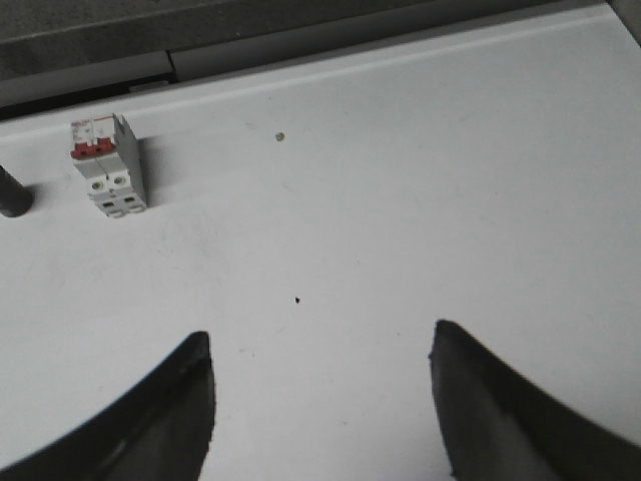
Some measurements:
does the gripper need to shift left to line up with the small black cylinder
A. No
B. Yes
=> B
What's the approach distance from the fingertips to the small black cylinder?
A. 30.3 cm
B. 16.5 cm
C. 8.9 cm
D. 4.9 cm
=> A
